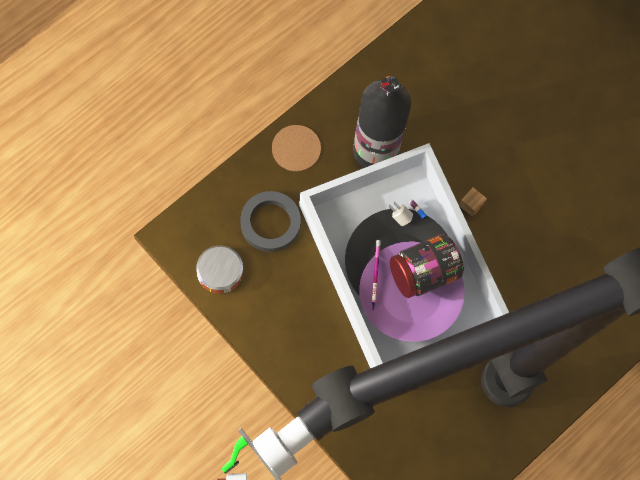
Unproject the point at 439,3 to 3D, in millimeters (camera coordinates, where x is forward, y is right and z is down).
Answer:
(2654, 238, -470)

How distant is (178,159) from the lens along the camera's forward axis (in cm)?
320.9

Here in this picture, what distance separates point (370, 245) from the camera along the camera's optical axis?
2491mm

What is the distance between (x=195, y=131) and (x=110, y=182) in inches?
9.43

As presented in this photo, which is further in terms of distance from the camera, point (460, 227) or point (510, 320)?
point (460, 227)

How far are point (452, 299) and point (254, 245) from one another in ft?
1.243

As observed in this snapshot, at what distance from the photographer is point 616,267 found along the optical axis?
6.364ft

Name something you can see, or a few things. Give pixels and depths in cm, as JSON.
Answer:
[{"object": "bottle", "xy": [381, 121], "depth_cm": 231.7}]

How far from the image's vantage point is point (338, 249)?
249.3 cm

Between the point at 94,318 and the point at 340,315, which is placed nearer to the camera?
the point at 340,315

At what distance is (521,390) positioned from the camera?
228.2 cm

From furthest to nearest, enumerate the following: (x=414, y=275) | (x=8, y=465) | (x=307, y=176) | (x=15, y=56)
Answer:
1. (x=15, y=56)
2. (x=8, y=465)
3. (x=307, y=176)
4. (x=414, y=275)

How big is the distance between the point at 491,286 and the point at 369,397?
18.12 inches

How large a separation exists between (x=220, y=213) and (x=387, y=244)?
31.9 centimetres

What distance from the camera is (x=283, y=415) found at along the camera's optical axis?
3.036 m

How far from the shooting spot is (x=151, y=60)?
3.282 m

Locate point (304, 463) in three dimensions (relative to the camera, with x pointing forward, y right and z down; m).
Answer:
(3.006, -0.035, 0.504)

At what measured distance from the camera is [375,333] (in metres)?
2.448
